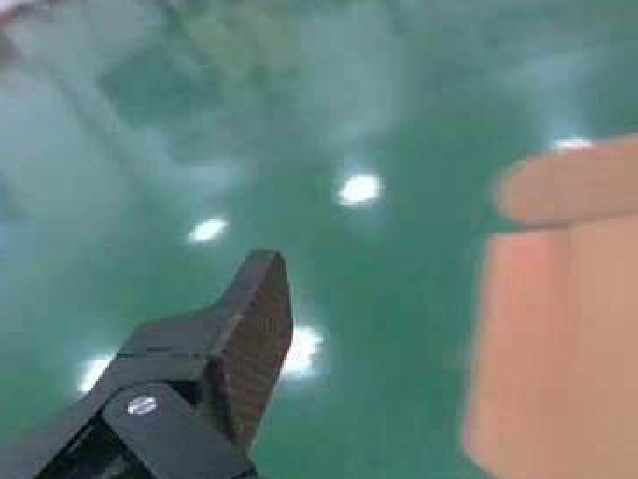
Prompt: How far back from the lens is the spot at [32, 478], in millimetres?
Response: I'd estimate 100 millimetres.

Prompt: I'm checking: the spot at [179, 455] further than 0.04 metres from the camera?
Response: yes

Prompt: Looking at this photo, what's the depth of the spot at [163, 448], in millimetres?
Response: Depth: 97 millimetres.

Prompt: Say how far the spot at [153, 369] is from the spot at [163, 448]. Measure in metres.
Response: roughly 0.024 metres

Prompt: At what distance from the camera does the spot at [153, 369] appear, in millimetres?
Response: The spot at [153, 369] sits about 119 millimetres away.

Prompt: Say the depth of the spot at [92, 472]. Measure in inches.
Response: Roughly 4.2 inches from the viewpoint.

